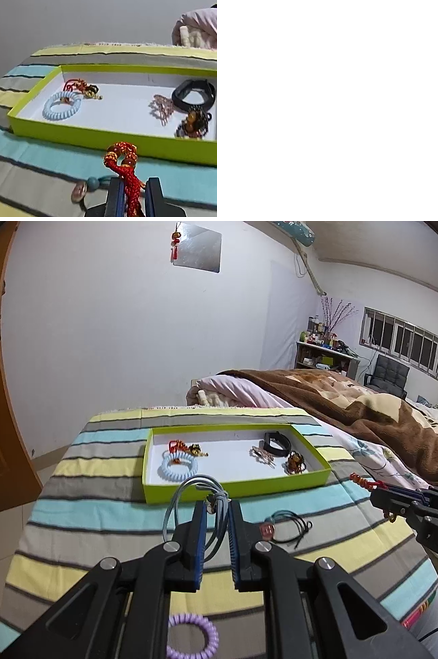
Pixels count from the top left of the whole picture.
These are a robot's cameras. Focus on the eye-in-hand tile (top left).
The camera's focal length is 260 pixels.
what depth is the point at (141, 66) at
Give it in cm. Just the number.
38.1

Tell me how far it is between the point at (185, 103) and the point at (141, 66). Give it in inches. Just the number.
4.0

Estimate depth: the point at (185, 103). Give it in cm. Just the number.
31.1

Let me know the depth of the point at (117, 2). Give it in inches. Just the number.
51.9

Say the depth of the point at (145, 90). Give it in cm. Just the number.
38.0

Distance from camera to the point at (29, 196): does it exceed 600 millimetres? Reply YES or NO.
NO

